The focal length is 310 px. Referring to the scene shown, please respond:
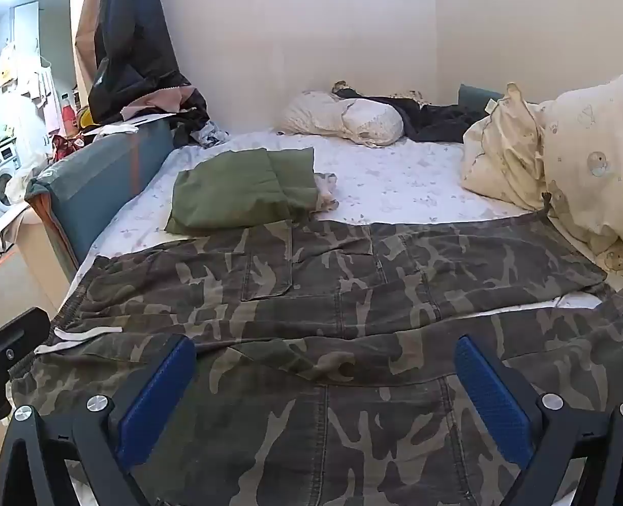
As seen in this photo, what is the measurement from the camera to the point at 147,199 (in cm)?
74.9

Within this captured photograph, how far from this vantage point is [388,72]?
151.0 cm

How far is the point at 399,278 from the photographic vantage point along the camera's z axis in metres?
0.449

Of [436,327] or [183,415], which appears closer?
[183,415]

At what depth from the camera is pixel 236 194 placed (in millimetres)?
572

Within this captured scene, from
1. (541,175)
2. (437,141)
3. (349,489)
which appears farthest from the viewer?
(437,141)

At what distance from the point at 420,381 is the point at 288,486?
176 mm

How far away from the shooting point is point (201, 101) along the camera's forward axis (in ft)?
4.062

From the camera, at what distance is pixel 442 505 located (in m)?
0.182

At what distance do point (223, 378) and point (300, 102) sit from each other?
131.7 cm

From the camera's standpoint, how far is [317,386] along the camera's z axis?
1.028 feet

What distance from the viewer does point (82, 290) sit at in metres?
0.432

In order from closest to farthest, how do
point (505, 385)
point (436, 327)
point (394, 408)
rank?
point (505, 385) → point (394, 408) → point (436, 327)

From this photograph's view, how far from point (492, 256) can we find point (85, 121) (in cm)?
142.1

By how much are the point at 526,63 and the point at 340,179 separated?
1.010 m

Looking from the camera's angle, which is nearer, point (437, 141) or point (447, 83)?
point (437, 141)

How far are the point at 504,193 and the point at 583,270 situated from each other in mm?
284

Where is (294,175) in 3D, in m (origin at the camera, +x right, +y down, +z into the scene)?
(-0.033, -0.153, 0.606)

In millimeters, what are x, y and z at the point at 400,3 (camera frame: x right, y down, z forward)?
(478, -1388, 1277)

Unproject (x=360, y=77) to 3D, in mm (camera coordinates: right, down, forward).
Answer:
(259, -958, 1505)

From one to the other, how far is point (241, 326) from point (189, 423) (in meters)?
0.138

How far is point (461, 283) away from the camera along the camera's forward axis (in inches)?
16.63

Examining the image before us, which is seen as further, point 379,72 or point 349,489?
point 379,72
